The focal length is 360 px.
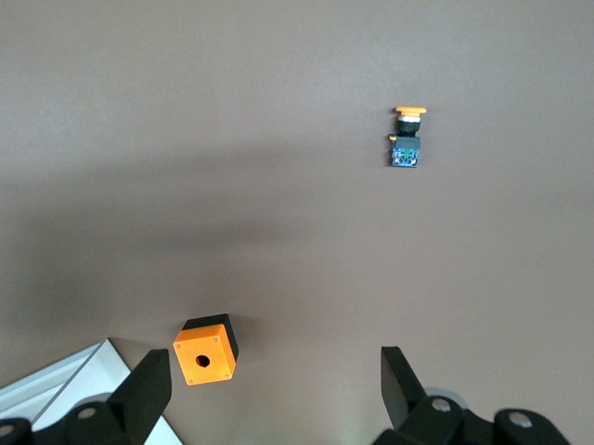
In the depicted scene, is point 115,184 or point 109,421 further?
point 115,184

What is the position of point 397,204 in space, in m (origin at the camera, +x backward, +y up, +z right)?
(-0.526, 0.029, 0.144)

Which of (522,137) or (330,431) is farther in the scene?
(330,431)

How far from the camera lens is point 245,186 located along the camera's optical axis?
0.524 metres

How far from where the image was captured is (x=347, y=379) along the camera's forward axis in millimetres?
617

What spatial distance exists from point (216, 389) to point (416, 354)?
350 mm

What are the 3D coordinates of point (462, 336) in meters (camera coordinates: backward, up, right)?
(-0.587, -0.185, 0.269)

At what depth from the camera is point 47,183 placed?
52.8cm

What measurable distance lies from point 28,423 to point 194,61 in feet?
1.528

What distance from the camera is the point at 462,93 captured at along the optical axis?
0.480 m

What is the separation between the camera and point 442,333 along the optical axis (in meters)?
0.586

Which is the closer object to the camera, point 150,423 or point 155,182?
point 150,423

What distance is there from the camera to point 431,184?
51.7cm

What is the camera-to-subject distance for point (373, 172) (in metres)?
0.514

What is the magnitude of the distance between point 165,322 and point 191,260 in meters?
0.123

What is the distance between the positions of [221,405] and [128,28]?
613mm

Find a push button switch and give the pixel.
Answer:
[404,137]

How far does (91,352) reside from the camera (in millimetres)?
580
